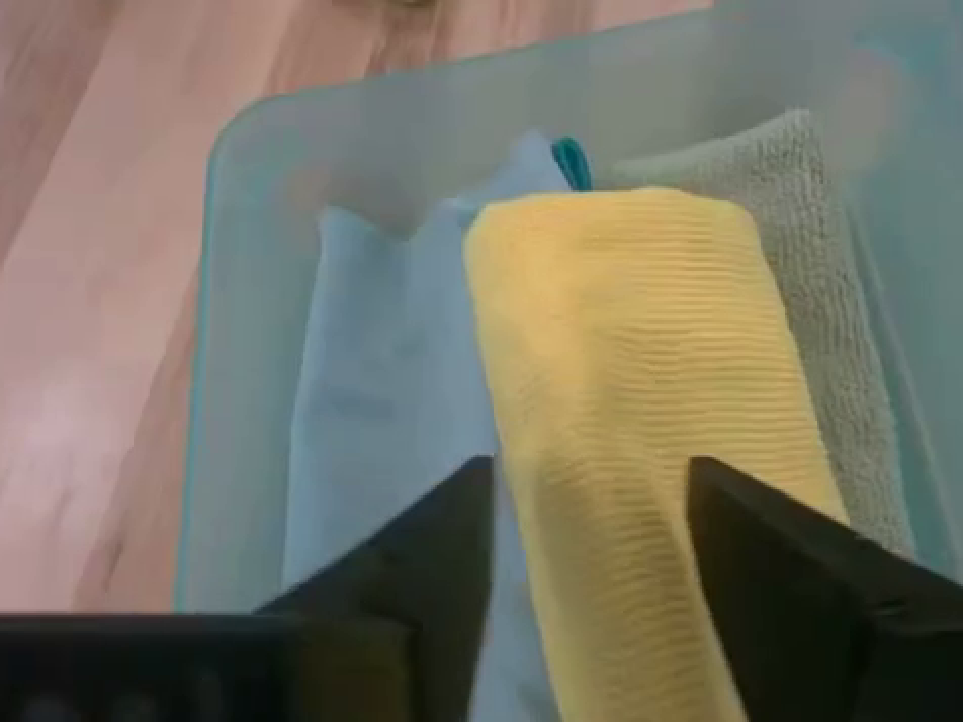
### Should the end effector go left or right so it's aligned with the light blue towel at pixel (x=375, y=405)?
Left

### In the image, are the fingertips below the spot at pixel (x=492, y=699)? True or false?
False

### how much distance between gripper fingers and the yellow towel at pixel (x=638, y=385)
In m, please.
0.020 m

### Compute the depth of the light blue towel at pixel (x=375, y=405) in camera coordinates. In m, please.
0.170 m

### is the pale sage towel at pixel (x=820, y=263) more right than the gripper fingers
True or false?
True

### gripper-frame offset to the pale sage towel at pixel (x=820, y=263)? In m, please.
0.061 m to the right; 0.023 m up; 0.066 m forward

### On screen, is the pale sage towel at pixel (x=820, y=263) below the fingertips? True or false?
False

